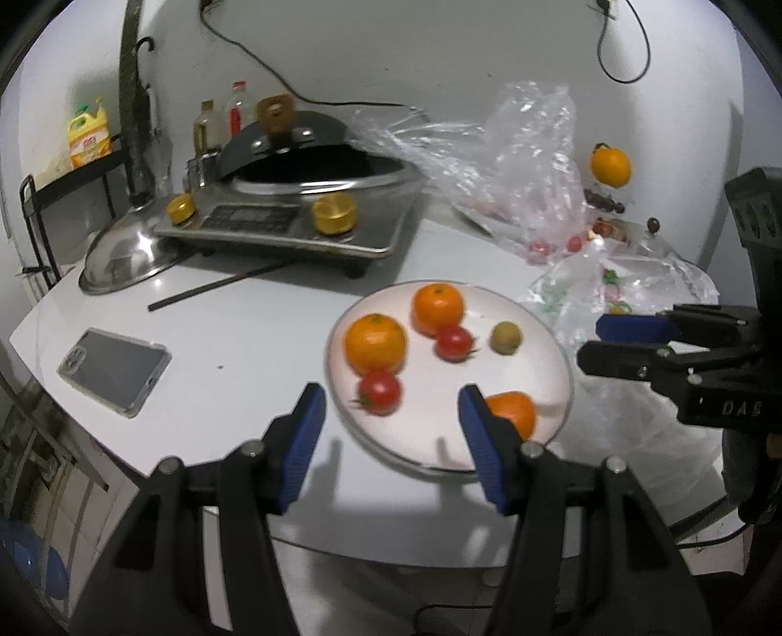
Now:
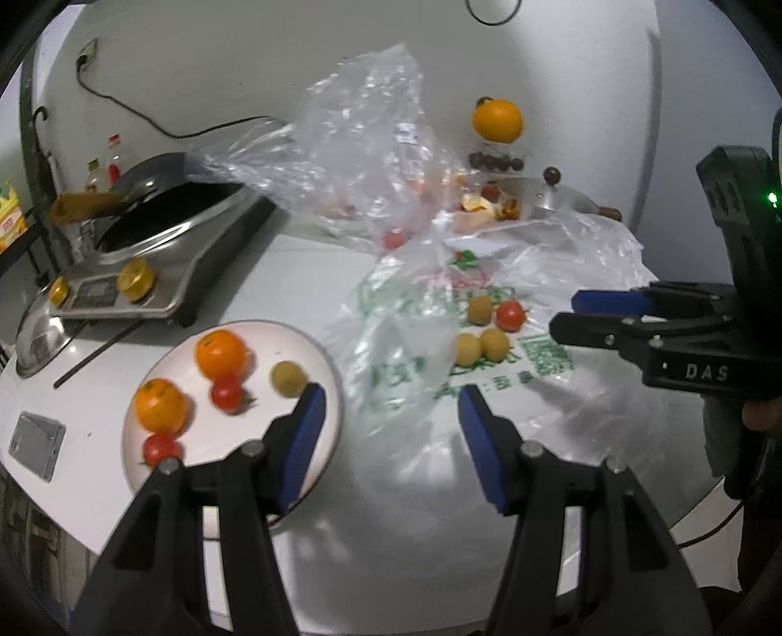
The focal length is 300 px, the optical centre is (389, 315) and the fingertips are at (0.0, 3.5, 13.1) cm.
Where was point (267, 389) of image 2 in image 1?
[485, 344]
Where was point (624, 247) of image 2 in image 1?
[708, 292]
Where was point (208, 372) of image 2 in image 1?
[430, 319]
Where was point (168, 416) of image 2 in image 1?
[391, 353]
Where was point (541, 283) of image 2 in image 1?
[650, 308]
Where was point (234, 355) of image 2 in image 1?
[462, 308]
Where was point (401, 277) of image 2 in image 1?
[569, 280]
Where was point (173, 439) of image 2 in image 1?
[394, 379]
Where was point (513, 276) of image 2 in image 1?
[634, 298]
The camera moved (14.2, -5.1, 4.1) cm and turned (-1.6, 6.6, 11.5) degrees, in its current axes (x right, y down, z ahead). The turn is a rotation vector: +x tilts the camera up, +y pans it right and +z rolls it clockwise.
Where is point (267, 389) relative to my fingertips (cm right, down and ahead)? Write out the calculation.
Same point in image 1: (485, 344)
Lens distortion: small
Without the rotation = (485, 344) rotated by (1.6, -6.6, -11.5) degrees = (451, 319)
Parallax in x = 451 − 267 = 184 px
Pixels from centre = 451 − 389 = 62 px
Depth = (focal length × move right − pixels from centre × move ahead) ÷ parallax = (300 × 14.2 − 62 × 4.1) ÷ 184 = (4260 − 254.2) ÷ 184 = 4005.8 ÷ 184 = 21.8 cm
Right of the camera ≈ -9.7 cm
Down from the camera ≈ 5.8 cm
From the fingertips = (right, down, depth) − fingertips = (-9.7, 5.8, 21.8) − (0.0, 3.5, 13.1) = (-9.7, 2.3, 8.7) cm
Is that point where the fingertips would close? no
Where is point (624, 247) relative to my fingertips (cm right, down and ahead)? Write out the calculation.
Same point in image 1: (708, 292)
Lens distortion: too large to triangulate
Depth by eye ≈ 21.7 cm
Right of the camera ≈ 22.7 cm
Down from the camera ≈ -6.5 cm
From the fingertips = (right, down, depth) − fingertips = (22.7, -6.5, 21.7) − (0.0, 3.5, 13.1) = (22.7, -10.0, 8.6) cm
Is that point where the fingertips would close? no
